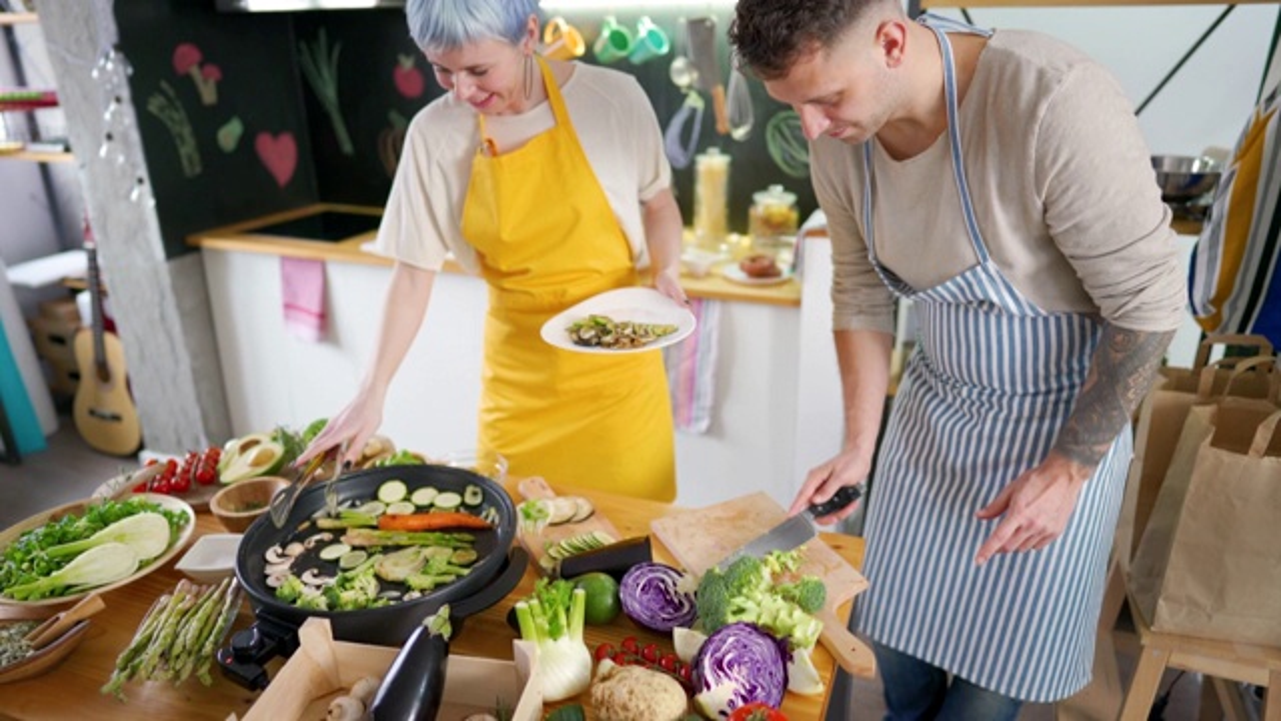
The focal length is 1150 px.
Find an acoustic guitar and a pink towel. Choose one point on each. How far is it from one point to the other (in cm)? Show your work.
Acoustic guitar: pixel (103, 379), depth ≈ 408.1 cm
Pink towel: pixel (695, 369), depth ≈ 322.5 cm
Difference in the image plane ≈ 206.2 cm
Depth difference = 408.1 - 322.5 = 85.6 cm
Total distance = √(difference in the image plane² + depth difference²) = √(206.2² + 85.6²) = 223.3 cm
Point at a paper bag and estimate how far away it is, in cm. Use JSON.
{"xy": [1171, 419], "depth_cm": 214.8}
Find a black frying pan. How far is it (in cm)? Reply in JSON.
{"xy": [367, 621], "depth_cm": 156.6}
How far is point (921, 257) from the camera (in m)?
1.862
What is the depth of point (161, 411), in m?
3.873
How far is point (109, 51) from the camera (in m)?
3.313
